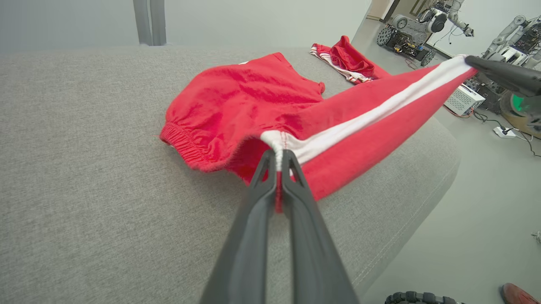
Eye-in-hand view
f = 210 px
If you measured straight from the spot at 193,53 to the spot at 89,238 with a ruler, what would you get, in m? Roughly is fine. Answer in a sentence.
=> Measured point to point, the spot at 193,53 and the spot at 89,238 are 0.34 m apart.
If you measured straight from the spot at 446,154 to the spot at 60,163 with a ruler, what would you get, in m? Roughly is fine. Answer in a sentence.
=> Measured point to point, the spot at 446,154 and the spot at 60,163 are 0.62 m apart.
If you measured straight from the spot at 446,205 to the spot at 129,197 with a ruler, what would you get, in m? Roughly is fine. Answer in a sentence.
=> Measured point to point, the spot at 446,205 and the spot at 129,197 are 1.23 m apart.
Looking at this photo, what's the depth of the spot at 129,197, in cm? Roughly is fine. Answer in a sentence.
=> The estimated depth of the spot at 129,197 from the camera is 18 cm.
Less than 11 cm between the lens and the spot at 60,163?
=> No.
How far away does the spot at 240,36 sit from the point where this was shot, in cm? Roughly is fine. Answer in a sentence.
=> The distance from the camera to the spot at 240,36 is 77 cm.
